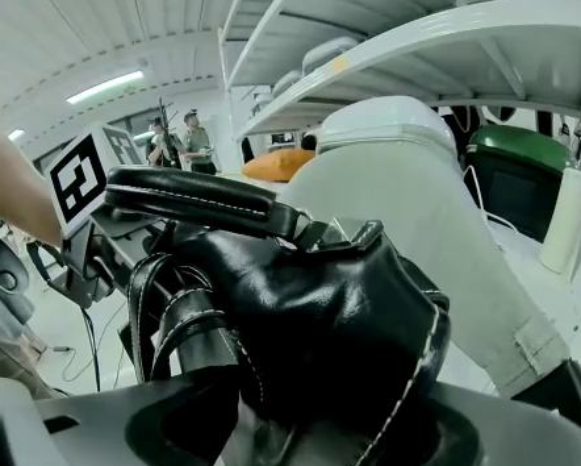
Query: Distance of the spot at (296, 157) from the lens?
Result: 93.9 cm
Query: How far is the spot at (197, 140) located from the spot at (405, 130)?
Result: 331.5 cm
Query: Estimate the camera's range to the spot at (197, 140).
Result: 290.8 cm
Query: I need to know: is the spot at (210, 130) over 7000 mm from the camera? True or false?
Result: False
